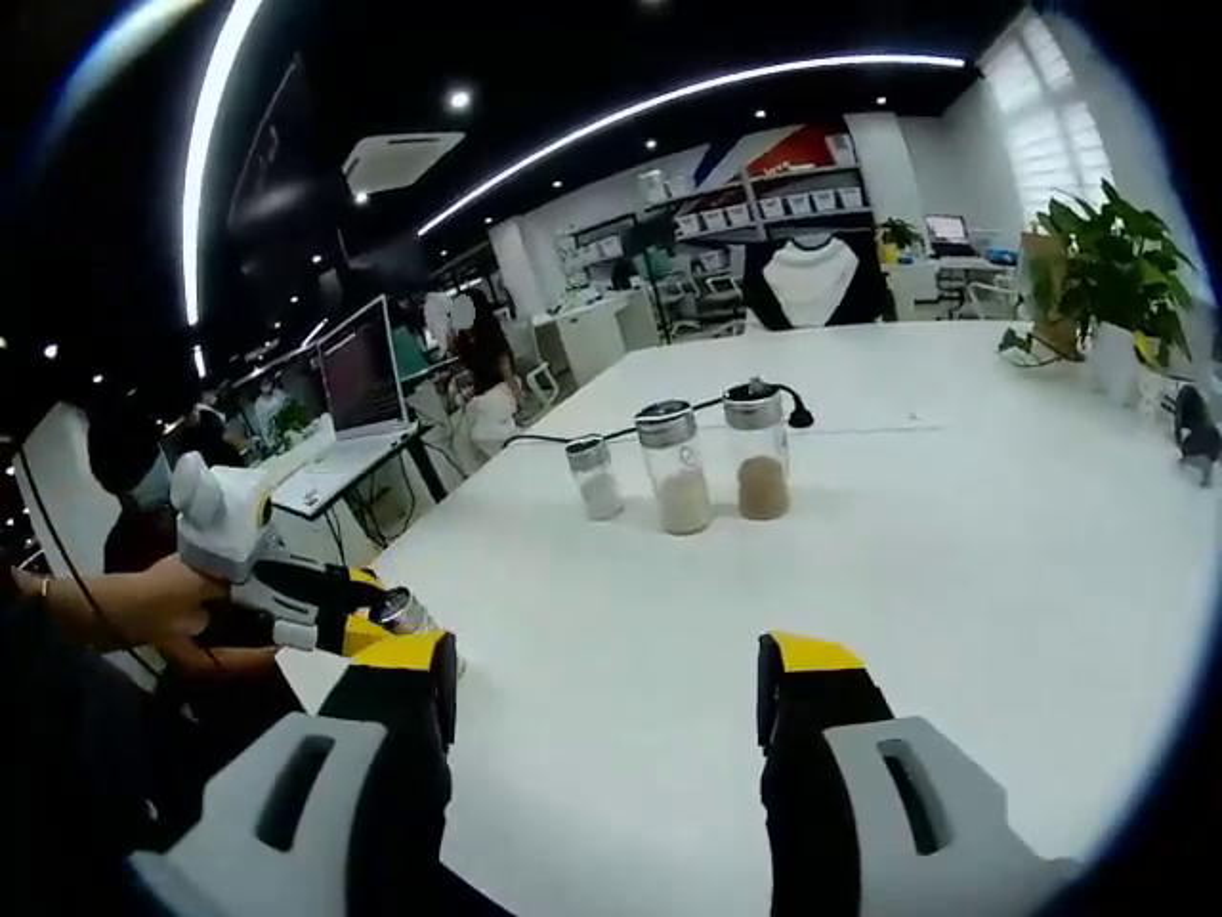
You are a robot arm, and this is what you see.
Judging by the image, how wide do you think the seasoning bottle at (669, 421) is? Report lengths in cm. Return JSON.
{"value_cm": 4.9}
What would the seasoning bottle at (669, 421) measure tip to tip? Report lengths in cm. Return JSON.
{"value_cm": 12.9}
